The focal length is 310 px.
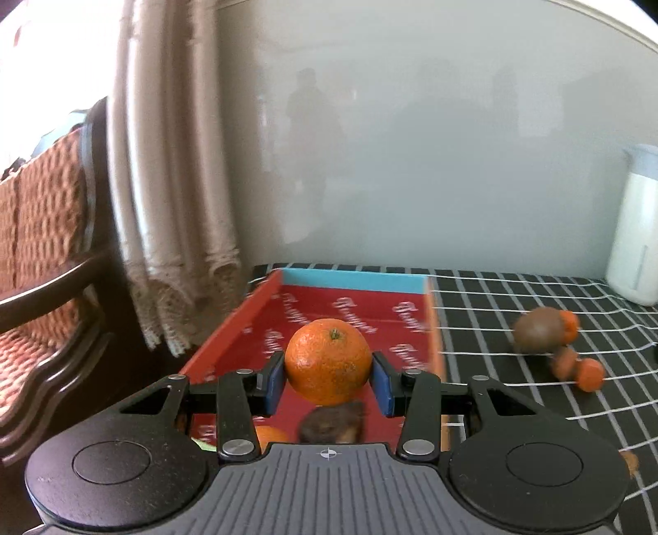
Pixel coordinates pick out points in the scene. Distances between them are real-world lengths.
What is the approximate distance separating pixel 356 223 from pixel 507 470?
19.51 inches

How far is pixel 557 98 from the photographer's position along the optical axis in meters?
0.343

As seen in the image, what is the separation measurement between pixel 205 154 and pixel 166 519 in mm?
521

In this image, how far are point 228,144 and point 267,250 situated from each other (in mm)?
218

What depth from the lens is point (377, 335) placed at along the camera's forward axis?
0.321 meters

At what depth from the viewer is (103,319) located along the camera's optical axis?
49.8cm

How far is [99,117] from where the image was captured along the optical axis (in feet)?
1.358

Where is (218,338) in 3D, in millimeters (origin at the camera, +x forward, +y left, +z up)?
(233, 89, -44)

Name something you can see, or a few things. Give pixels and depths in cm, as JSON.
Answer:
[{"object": "mandarin", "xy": [327, 361], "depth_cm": 12.3}, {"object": "dark fruit", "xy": [331, 424], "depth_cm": 18.3}, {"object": "box", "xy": [242, 325], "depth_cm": 27.1}]

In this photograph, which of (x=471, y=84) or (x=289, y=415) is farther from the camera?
(x=471, y=84)

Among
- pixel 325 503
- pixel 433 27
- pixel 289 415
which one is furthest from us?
pixel 433 27

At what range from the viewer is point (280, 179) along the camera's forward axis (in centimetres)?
52.0

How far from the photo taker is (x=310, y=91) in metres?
0.447

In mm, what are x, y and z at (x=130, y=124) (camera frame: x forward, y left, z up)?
(358, 310, 247)

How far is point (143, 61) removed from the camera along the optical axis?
32.1 cm

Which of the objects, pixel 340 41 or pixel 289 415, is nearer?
pixel 289 415

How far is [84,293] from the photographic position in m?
0.476

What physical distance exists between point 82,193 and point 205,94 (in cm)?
32.6
